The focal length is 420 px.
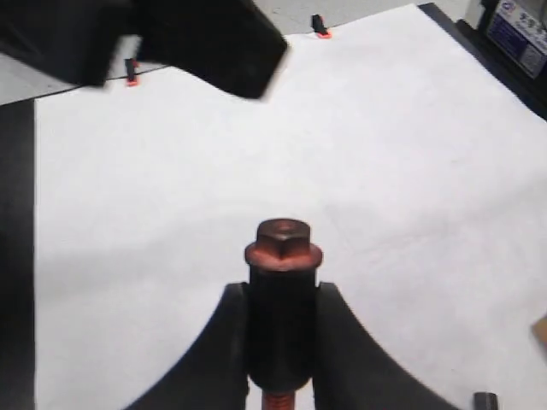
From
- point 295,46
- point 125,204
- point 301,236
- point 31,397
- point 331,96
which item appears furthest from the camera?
point 295,46

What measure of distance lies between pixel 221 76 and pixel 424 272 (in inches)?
13.79

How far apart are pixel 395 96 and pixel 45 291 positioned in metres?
0.48

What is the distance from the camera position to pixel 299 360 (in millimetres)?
103

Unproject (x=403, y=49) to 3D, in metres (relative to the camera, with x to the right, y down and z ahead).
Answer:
(0.189, -0.205, 0.629)

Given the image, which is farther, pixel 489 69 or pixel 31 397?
pixel 489 69

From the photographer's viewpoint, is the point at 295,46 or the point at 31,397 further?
the point at 295,46

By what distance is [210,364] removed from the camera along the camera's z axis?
78mm

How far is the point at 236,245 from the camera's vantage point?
44.7 centimetres

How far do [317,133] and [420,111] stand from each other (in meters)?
0.14

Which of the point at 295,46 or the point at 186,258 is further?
the point at 295,46

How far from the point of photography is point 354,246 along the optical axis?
43.8 centimetres

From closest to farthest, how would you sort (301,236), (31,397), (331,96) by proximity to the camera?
(301,236) → (31,397) → (331,96)

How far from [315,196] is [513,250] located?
0.679 feet

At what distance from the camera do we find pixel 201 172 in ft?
1.68

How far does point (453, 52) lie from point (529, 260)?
0.34 meters

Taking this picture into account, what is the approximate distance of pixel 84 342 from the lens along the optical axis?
395mm

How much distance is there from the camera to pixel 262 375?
104 mm

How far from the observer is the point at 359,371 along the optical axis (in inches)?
2.97

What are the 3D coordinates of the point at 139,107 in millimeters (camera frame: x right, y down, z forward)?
(-192, -112, 590)

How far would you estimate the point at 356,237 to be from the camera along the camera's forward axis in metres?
0.44

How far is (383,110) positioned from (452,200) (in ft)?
0.51

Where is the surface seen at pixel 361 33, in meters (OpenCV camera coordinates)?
(0.132, -0.239, 0.659)
